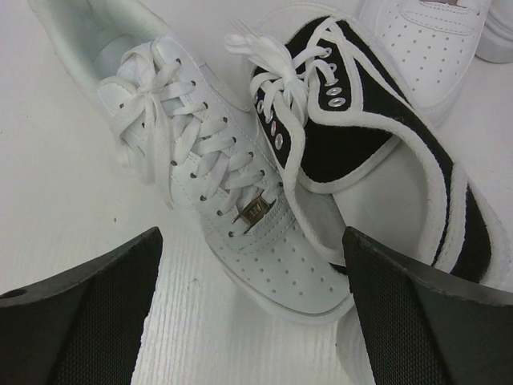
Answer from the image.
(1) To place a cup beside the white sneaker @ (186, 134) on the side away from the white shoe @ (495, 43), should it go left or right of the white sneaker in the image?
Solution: left
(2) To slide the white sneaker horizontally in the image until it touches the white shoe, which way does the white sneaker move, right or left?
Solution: right
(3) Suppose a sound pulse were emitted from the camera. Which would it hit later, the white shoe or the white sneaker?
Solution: the white shoe
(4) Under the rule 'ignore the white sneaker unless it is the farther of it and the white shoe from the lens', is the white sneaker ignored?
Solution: yes
